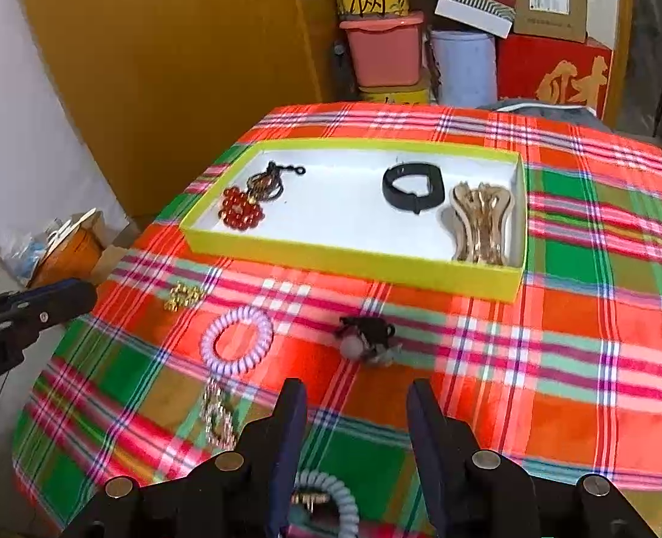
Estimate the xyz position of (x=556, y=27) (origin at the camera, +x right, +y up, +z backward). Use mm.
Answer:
(656, 753, -799)

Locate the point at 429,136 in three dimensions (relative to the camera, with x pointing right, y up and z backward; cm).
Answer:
(11.2, 15.6, -40.5)

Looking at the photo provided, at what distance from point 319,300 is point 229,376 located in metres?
0.08

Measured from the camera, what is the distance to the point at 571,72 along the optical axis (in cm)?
88.2

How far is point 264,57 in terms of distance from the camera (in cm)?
74.6

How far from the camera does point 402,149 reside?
34.8 centimetres

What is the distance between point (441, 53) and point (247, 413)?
1062 millimetres

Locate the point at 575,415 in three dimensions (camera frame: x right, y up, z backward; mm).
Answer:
(142, -83, -171)

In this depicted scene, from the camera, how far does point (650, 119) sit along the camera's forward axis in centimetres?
119.2

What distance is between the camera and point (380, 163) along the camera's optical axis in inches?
14.36

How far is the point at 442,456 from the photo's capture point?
0.08 metres

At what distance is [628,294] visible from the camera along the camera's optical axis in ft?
0.70

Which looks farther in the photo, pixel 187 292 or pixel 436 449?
pixel 187 292

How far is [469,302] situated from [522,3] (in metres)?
1.07

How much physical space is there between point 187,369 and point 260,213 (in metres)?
0.16

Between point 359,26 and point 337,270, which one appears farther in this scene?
point 359,26

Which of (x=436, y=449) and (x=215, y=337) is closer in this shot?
(x=436, y=449)

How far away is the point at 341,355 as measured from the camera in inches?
9.20

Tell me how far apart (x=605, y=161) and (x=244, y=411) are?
440 millimetres

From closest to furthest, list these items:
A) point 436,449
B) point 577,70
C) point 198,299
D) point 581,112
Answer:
point 436,449 → point 198,299 → point 581,112 → point 577,70

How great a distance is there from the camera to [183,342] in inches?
10.49

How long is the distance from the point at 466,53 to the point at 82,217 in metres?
1.14

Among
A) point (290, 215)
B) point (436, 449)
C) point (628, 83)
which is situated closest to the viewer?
point (436, 449)
